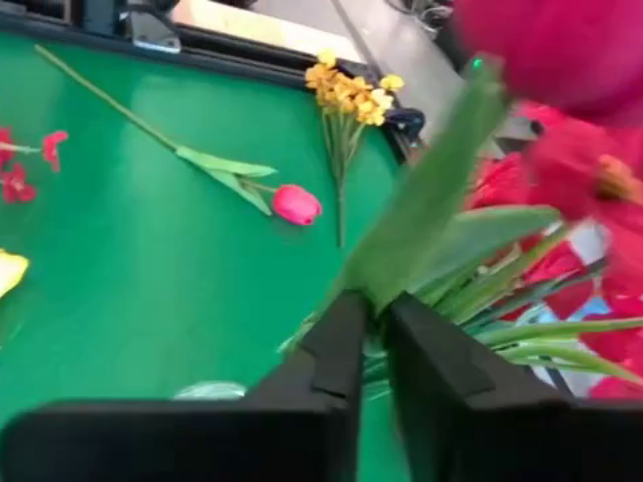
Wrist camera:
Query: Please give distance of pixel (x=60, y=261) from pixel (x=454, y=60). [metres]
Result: I'd say 3.773 m.
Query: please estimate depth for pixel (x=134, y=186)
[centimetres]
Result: I'd estimate 39.7 cm.
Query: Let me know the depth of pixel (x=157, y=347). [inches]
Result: It's 12.5 in away.
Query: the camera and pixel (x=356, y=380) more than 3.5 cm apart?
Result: yes
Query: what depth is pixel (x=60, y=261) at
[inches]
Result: Roughly 12.9 in from the viewpoint.
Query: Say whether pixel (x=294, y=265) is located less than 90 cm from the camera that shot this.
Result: yes
